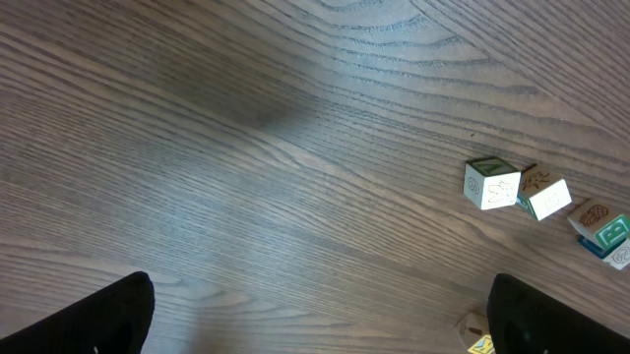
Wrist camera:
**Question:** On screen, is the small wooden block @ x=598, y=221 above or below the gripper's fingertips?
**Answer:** above

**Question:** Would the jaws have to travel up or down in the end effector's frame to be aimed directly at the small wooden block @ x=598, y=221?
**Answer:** down

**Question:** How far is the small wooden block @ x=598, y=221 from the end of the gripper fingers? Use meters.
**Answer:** about 0.322 meters

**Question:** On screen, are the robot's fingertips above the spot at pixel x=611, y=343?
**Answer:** yes

